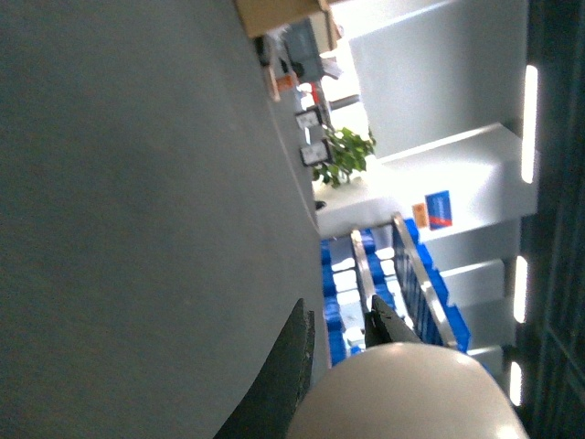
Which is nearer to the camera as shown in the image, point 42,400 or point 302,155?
point 42,400

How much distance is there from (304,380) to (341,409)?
10 mm

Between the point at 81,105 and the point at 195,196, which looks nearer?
the point at 81,105

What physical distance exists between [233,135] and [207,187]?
22.0cm

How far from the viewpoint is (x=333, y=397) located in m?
0.07

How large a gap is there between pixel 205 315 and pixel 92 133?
21.1 cm

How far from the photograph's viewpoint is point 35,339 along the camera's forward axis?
202 millimetres

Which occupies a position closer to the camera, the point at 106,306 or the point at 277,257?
the point at 106,306

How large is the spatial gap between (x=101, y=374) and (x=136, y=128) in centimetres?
23.2

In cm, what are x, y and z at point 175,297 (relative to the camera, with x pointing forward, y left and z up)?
(35.0, 11.9, -6.7)

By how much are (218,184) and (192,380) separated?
298mm

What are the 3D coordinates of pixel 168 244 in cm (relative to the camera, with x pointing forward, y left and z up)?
(36.4, 13.1, -1.7)

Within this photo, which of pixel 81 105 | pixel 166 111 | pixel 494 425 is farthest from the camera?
pixel 166 111

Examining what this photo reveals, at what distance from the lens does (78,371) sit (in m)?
0.22

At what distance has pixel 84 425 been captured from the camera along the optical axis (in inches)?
8.55

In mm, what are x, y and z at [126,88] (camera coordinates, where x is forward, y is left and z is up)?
(361, 172, 137)

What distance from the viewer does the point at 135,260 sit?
30.4 cm

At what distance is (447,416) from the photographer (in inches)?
2.57

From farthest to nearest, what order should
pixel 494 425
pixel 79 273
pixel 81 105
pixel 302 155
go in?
1. pixel 302 155
2. pixel 81 105
3. pixel 79 273
4. pixel 494 425

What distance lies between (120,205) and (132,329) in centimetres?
10.2

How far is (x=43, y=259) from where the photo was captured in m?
0.22

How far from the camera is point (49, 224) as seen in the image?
23.2cm

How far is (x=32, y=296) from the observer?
208mm
